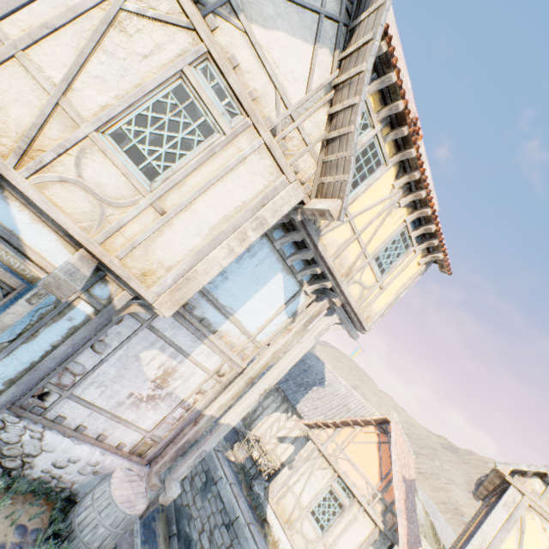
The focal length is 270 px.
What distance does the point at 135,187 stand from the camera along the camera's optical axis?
361 centimetres

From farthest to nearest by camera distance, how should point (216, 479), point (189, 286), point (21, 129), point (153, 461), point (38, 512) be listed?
point (216, 479), point (153, 461), point (38, 512), point (189, 286), point (21, 129)

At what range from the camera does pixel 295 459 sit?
1177 centimetres

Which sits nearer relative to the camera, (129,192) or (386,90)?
(129,192)

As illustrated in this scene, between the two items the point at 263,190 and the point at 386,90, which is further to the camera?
the point at 386,90

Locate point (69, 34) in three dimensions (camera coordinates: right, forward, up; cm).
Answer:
(-226, 303, 265)

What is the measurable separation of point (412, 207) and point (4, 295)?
7952 millimetres

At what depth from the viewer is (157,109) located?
3535 millimetres

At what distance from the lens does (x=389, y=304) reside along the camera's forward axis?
763cm

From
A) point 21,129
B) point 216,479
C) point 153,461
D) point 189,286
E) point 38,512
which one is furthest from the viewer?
point 216,479

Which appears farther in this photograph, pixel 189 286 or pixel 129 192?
pixel 189 286

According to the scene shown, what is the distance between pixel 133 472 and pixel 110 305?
12.9 feet

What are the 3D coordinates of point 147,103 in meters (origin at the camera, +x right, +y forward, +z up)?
(-1.61, 3.47, 2.17)

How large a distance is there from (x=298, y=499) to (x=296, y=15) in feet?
47.4

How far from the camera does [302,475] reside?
11.3m

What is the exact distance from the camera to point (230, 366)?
650 cm

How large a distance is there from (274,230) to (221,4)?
11.7ft

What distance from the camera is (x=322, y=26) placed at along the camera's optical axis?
4.34 metres

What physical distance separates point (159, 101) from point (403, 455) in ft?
48.5

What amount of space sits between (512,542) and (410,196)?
897cm

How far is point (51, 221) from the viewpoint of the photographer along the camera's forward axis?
11.2 feet

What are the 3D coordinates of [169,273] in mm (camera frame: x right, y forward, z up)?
(-1552, 4055, 19)

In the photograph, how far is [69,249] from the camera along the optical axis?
365 centimetres
